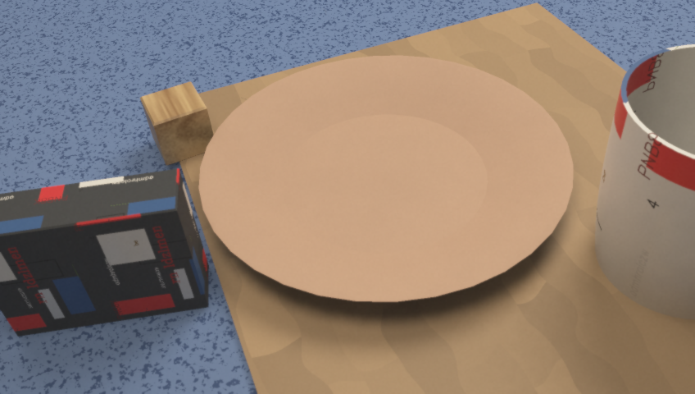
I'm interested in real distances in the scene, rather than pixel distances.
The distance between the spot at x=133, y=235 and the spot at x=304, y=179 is 129 millimetres.
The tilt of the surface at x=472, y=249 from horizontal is 22°.
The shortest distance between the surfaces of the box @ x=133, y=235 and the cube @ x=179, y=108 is 89 millimetres.
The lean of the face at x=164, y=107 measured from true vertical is 90°.
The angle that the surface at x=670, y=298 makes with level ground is 82°.
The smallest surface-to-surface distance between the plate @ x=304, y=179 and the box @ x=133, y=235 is 8 millimetres.
